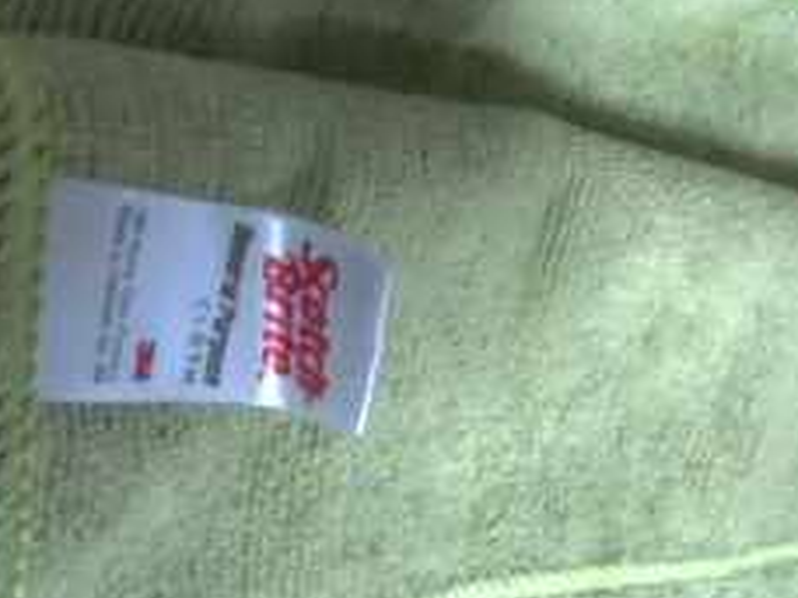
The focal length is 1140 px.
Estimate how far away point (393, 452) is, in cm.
14.8
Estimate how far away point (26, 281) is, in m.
0.11
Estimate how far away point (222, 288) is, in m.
0.12
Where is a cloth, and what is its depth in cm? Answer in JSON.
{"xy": [764, 379], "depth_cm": 20.1}
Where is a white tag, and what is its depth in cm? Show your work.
Location: (211, 299)
Edges: (204, 399), (224, 208)
Span in the image = √((224 − 204)² + (399 − 208)²) = 192 px
Actual span ≈ 2.0 cm
Distance = focal length × actual span ÷ span in the image = 1140 × 2.0 ÷ 192 = 11.9 cm
